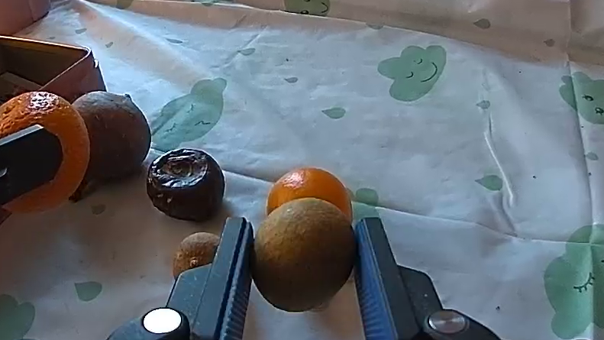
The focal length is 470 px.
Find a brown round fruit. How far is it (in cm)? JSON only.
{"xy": [114, 134], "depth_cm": 22.0}
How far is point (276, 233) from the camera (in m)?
0.109
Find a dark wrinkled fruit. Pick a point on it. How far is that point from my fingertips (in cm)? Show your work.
Where the fingertips would meet: at (302, 238), depth: about 12.9 cm
Dark wrinkled fruit: at (187, 183), depth: about 20.5 cm
Forward = object depth - fingertip depth = 20.5 - 12.9 = 7.6 cm
Right of the fingertips: about -5.1 cm
Down from the fingertips: about -0.3 cm
Straight-line distance = sqrt(forward^2 + right^2 + down^2) = sqrt(7.6^2 + (-5.1)^2 + (-0.3)^2) = 9.2 cm
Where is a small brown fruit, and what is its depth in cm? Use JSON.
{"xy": [196, 252], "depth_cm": 16.9}
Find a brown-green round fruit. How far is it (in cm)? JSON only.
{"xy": [305, 265], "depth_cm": 10.4}
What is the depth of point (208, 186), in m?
0.208
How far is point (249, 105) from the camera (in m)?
0.289
